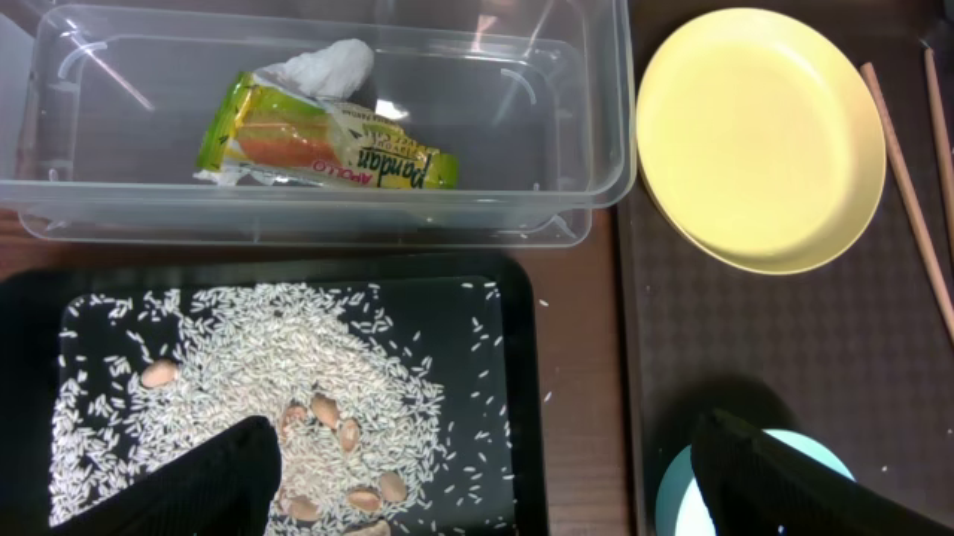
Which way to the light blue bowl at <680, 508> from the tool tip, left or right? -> Right!
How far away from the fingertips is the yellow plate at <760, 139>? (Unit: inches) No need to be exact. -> The fingertips are 13 in from the yellow plate at <760, 139>.
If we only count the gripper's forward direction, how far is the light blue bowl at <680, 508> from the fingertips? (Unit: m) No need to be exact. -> I'd say 0.12 m.
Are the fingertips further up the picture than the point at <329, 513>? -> Yes.
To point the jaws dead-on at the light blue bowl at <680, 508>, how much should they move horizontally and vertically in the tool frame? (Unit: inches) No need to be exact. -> The alignment correction needed for the light blue bowl at <680, 508> in the gripper's frame is 5 in right and 7 in down.
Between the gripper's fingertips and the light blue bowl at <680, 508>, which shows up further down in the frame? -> The light blue bowl at <680, 508> is further down in the frame.
